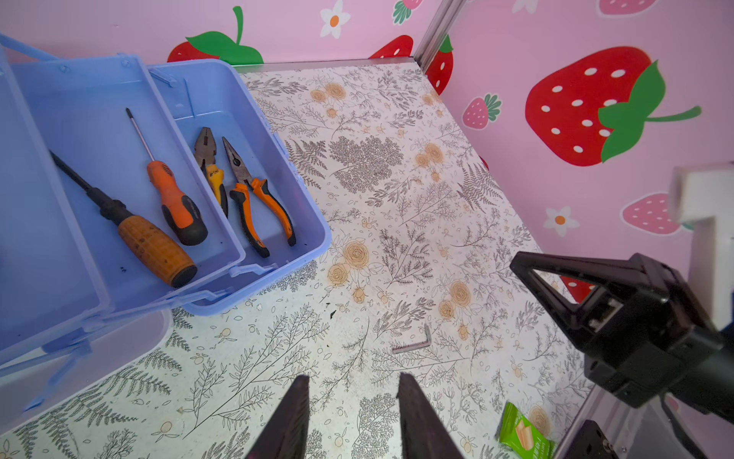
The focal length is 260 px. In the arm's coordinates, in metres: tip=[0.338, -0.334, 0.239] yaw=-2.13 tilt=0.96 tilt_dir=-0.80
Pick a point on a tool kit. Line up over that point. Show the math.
Tool kit: pixel (88, 274)
Spot straight below the gripper: (288, 380)
Gap right in the picture ≈ -0.150 m
Gap up in the picture ≈ 0.063 m
Picture right, in the arm's axes = (cos(yaw), sin(yaw)) = (cos(-2.13), sin(-2.13)) = (-0.531, -0.848)
Picture up, in the arm's axes = (-sin(yaw), cos(yaw)) = (0.848, -0.531)
Move = gap right × picture right + gap up × picture up = -0.150 × (-0.531, -0.848) + 0.063 × (0.848, -0.531) = (0.133, 0.094) m
Target = tip + move = (0.338, -0.334) + (0.133, 0.094) = (0.471, -0.240) m
Length of the move = √(0.133² + 0.094²) = 0.163 m
Lined up before the move (within 0.02 m)? 0.163 ≥ 0.02, so no
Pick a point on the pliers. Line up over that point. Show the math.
Pliers: pixel (248, 184)
Spot straight below the gripper: (288, 380)
Gap right in the picture ≈ -0.078 m
Gap up in the picture ≈ 0.217 m
Picture right, in the arm's axes = (cos(yaw), sin(yaw)) = (cos(-2.13), sin(-2.13)) = (-0.531, -0.848)
Picture up, in the arm's axes = (-sin(yaw), cos(yaw)) = (0.848, -0.531)
Move = gap right × picture right + gap up × picture up = -0.078 × (-0.531, -0.848) + 0.217 × (0.848, -0.531) = (0.225, -0.049) m
Target = tip + move = (0.338, -0.334) + (0.225, -0.049) = (0.563, -0.383) m
Length of the move = √(0.225² + (-0.049)²) = 0.230 m
Lined up before the move (within 0.02 m)? 0.230 ≥ 0.02, so no
